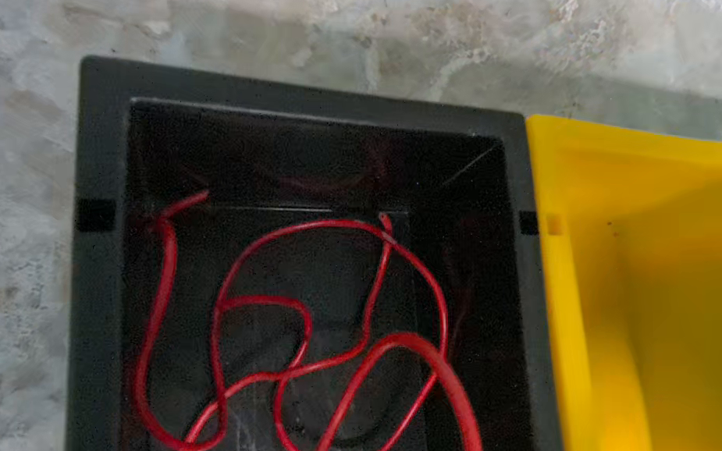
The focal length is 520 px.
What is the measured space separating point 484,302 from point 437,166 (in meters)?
0.046

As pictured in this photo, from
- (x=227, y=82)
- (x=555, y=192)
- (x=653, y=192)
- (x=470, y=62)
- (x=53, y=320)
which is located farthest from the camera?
(x=470, y=62)

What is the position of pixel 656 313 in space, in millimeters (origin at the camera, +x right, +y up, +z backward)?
(142, -40, -232)

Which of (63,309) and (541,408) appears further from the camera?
(63,309)

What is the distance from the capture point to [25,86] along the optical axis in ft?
0.659

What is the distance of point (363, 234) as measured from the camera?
0.219m

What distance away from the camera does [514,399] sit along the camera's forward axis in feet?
0.484

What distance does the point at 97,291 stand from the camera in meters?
0.119

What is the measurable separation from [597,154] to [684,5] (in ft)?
0.772

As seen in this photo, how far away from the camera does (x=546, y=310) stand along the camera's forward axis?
150mm

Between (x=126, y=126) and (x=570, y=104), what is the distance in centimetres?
22.5

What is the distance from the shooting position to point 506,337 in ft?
0.501

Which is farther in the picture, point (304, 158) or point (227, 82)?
point (304, 158)

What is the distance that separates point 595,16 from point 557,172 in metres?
0.184

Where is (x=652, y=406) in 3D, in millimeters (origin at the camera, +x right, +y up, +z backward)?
(142, -83, -234)

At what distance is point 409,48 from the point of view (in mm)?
251

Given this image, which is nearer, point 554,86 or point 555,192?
point 555,192

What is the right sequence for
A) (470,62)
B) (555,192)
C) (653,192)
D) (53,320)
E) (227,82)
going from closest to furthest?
(227,82) < (555,192) < (53,320) < (653,192) < (470,62)

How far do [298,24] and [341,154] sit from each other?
0.317 ft

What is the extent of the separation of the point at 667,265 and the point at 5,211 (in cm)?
25.9

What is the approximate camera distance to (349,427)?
0.200 metres

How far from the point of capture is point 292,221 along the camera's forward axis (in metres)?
0.212

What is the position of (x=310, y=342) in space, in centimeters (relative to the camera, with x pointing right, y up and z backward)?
(-1.7, -4.2, -20.4)
